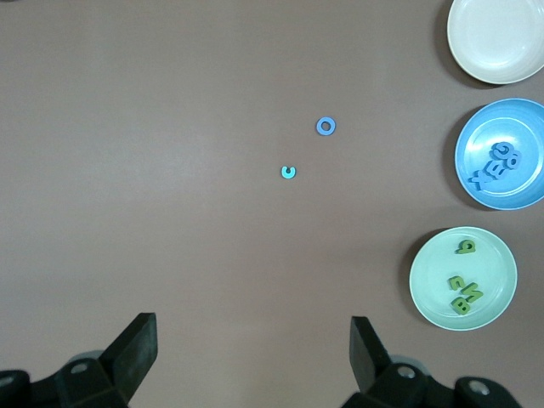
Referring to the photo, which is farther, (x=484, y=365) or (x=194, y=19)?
(x=484, y=365)

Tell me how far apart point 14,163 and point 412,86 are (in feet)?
2.52

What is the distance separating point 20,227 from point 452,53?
2.857 ft

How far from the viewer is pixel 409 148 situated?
0.61m

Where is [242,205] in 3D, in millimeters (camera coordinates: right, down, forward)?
(-61, -4, 626)

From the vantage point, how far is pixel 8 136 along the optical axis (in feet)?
2.05

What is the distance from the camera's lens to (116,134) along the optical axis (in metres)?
0.62

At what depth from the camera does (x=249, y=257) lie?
635 millimetres

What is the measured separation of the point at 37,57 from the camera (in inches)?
23.99

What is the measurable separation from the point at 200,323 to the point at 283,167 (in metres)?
0.35

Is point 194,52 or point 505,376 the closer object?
point 194,52

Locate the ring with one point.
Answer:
[327, 127]

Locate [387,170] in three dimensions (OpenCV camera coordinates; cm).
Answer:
(21.0, -6.9, 61.4)

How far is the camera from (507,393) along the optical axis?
0.10 meters

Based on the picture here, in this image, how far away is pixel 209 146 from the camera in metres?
0.62

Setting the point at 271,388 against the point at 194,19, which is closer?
the point at 194,19

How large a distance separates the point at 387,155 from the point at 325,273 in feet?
0.82

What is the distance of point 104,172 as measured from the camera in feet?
2.06
